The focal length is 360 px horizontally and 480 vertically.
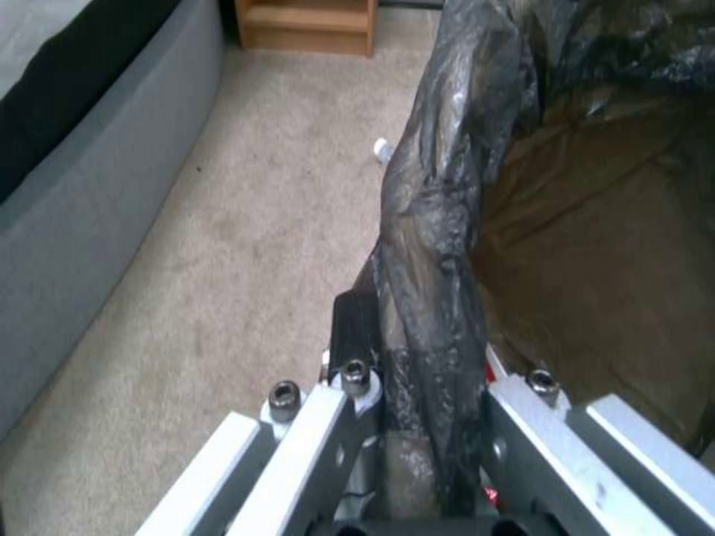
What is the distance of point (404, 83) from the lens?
99.3cm

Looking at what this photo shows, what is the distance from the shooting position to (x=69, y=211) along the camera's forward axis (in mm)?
534

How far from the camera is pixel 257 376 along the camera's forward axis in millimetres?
563

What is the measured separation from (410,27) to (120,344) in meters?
1.052

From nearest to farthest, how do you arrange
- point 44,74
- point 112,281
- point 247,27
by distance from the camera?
point 44,74
point 112,281
point 247,27

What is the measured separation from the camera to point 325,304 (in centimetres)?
63.0

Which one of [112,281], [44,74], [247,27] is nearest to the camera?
[44,74]

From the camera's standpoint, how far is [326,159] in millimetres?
829

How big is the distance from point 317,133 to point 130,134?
39.3 centimetres

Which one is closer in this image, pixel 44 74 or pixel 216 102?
pixel 44 74

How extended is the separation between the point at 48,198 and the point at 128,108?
18.9cm

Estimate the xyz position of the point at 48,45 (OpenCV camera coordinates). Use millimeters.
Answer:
(-412, -227, 489)

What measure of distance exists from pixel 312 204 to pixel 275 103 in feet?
1.033

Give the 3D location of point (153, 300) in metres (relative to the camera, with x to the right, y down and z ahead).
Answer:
(-0.350, 0.037, 0.632)

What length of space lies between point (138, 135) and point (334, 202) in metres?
0.369

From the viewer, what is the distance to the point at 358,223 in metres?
0.724

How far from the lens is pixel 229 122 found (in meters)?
0.900

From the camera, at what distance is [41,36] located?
18.28 inches

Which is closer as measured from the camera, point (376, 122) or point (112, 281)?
point (112, 281)

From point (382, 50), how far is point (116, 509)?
1028 mm

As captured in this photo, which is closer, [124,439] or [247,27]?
[124,439]

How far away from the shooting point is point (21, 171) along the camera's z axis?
1.566ft

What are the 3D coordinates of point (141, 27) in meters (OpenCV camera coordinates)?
(-0.392, -0.334, 0.662)
